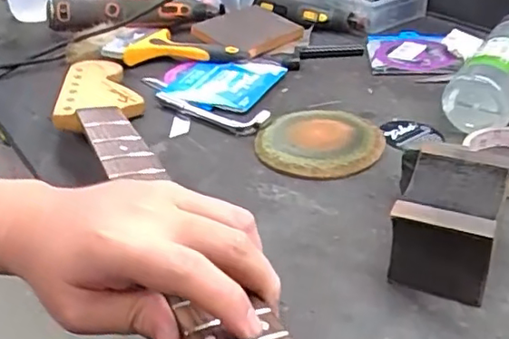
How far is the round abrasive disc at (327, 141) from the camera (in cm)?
54.4
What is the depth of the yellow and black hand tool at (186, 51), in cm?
74.3
